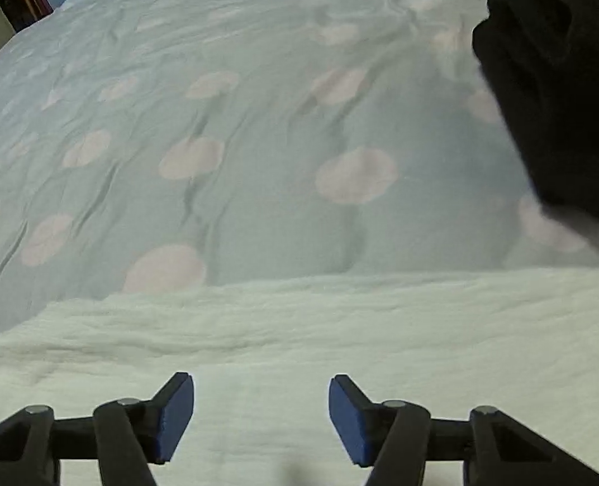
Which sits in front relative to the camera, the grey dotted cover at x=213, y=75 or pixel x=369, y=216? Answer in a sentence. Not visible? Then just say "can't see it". It looks like pixel x=369, y=216 is nearer.
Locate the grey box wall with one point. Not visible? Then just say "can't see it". can't see it
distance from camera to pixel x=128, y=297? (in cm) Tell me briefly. Maybe 29.5 centimetres.
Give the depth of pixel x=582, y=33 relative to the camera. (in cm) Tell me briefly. Close to 19.9 centimetres.
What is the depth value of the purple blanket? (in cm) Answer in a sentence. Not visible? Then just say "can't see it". can't see it
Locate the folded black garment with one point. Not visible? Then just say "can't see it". x=593, y=75
